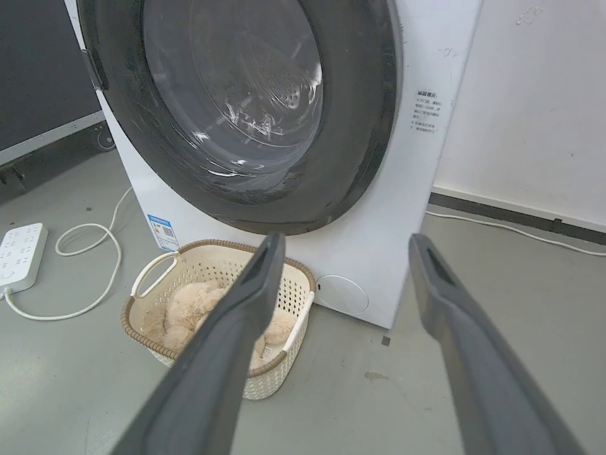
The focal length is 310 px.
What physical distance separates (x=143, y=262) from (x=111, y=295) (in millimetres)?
109

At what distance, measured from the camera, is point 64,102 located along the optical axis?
44.02 inches

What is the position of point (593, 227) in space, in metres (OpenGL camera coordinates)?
(0.839, -0.001, -0.796)

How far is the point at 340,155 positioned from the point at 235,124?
0.239 metres

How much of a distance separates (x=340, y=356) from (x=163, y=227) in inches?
19.46

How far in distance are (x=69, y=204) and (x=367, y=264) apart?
1022 mm

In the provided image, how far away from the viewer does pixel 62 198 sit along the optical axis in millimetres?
1100

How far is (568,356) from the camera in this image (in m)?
0.582

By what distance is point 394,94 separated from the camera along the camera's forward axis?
0.313m

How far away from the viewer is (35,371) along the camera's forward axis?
630 mm

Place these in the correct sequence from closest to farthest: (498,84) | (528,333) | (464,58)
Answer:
(464,58)
(528,333)
(498,84)

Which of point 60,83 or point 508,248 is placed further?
point 60,83

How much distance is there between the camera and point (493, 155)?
0.824 metres

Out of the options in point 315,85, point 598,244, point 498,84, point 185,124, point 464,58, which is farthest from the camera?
point 598,244

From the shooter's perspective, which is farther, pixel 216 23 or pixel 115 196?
pixel 115 196

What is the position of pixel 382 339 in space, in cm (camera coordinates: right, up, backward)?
(16.8, -23.7, -64.5)

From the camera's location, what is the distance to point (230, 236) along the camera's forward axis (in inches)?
26.10

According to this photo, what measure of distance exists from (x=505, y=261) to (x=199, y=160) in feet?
2.619

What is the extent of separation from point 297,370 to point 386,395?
0.173 meters

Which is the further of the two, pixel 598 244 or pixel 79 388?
pixel 598 244

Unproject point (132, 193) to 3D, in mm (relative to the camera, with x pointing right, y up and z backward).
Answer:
(-570, 117, -1109)

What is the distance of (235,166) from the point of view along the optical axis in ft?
1.814

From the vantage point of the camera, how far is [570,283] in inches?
28.40
